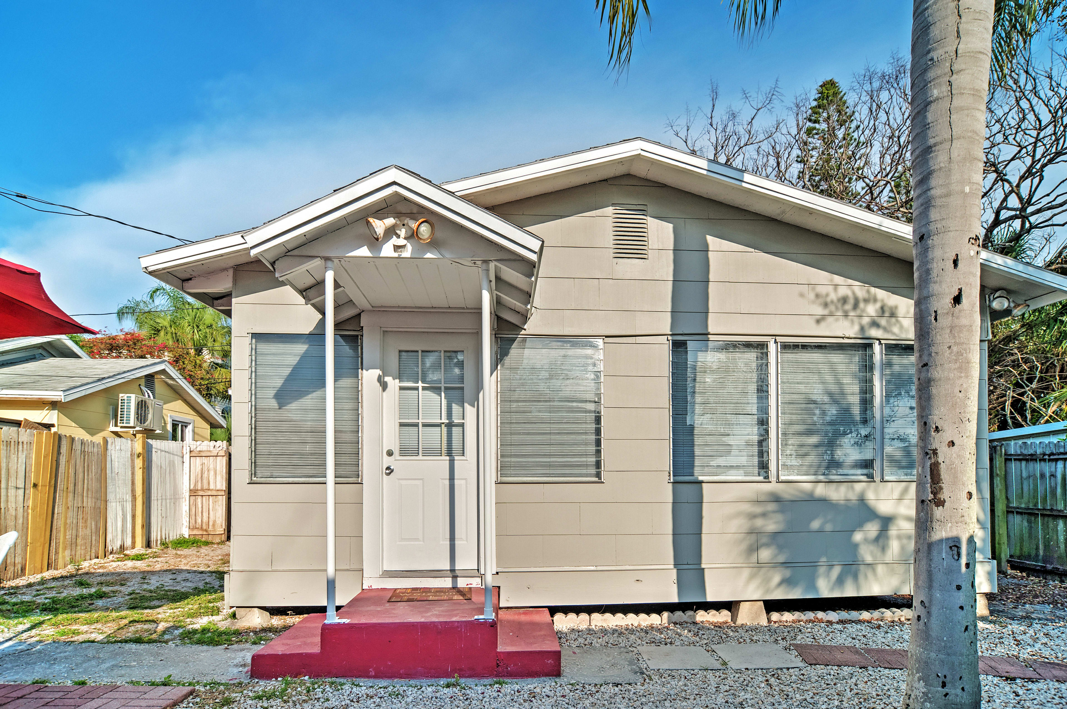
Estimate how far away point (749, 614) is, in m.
5.51
